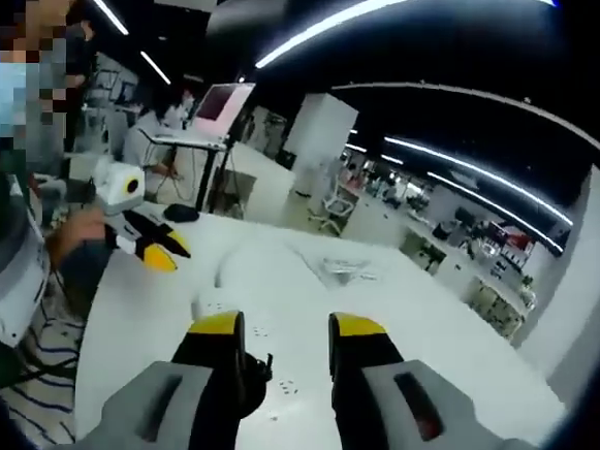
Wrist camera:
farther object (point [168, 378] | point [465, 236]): point [465, 236]
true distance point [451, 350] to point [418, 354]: 16 cm
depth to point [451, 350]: 39 cm
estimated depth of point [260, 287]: 40 cm
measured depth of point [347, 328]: 10 cm
